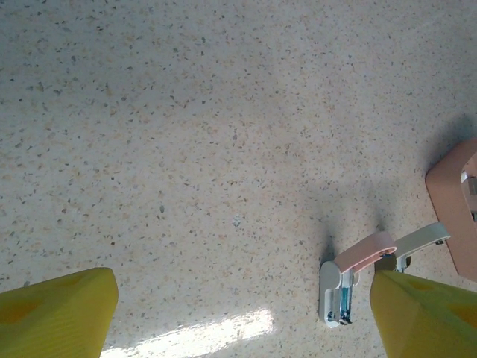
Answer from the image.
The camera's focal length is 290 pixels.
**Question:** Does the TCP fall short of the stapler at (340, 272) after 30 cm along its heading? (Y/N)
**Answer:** N

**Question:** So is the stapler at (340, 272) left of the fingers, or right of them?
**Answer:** right

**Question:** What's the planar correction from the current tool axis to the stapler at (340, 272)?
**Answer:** 9.0 cm to the right; 12.5 cm down

